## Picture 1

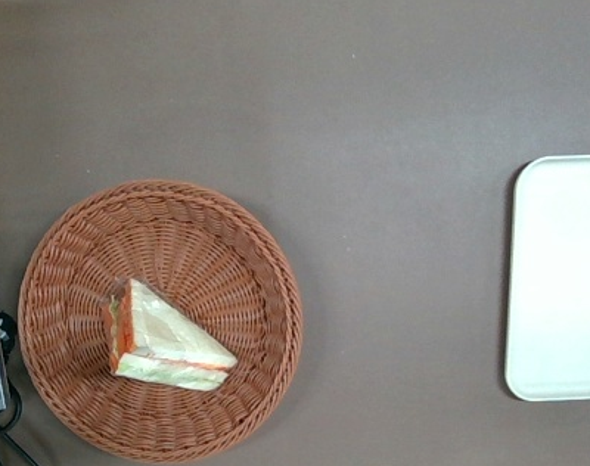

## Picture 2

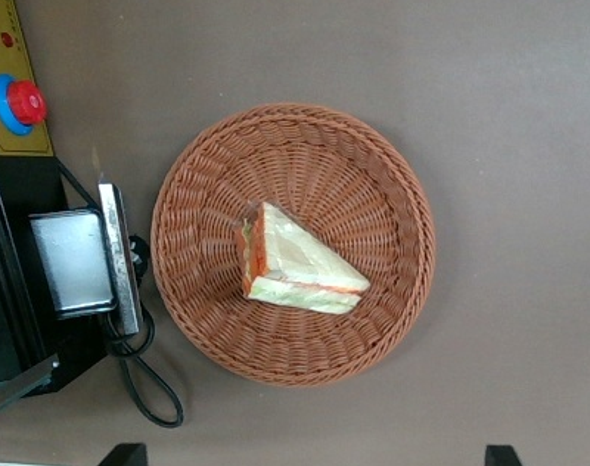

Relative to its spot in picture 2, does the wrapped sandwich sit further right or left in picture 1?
left
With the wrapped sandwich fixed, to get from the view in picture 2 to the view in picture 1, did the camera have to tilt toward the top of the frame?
yes
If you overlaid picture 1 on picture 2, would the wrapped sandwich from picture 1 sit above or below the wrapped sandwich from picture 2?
below
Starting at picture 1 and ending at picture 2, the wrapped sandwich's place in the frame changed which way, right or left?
right
